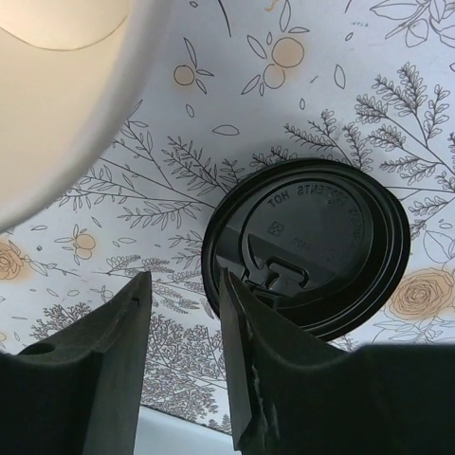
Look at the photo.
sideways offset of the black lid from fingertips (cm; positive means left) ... -5.9
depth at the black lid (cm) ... 18.0
